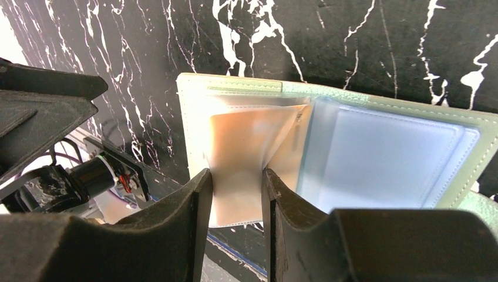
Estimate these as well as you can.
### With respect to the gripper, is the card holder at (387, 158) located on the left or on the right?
right

